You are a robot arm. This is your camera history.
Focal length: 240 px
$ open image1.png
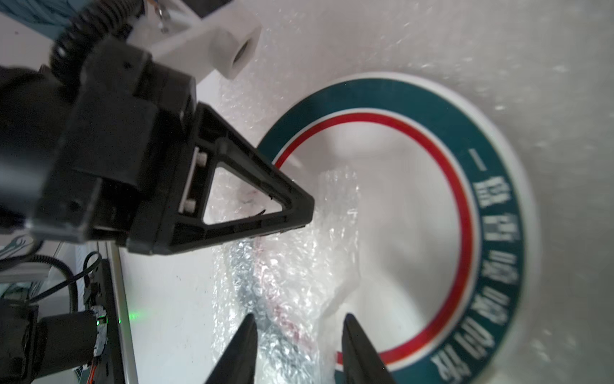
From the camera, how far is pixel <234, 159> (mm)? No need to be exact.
~122 mm

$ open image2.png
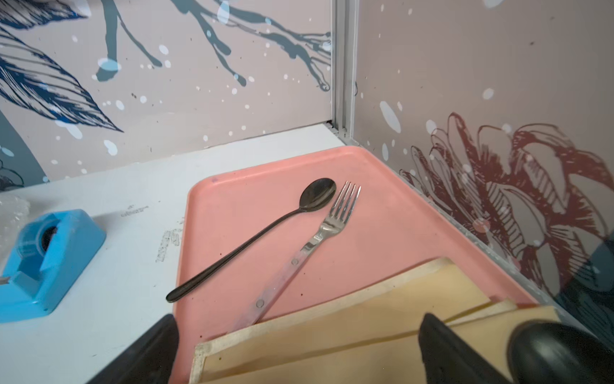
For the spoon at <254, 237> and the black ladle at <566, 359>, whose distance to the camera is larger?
the spoon

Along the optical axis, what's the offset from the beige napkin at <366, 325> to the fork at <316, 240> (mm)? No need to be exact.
~69 mm

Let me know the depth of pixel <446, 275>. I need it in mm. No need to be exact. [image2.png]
~207 mm

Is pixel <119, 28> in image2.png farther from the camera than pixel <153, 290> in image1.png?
yes

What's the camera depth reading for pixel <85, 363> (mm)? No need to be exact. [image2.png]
~180 mm

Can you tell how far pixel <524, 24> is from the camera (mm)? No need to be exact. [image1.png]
~128 mm

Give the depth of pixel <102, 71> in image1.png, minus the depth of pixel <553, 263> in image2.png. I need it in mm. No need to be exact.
-161 mm

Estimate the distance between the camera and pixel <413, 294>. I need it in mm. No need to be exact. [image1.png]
~134 mm

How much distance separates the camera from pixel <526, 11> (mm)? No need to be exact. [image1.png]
~128 mm

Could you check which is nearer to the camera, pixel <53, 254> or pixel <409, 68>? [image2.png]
pixel <53, 254>

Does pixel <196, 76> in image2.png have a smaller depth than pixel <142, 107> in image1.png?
no

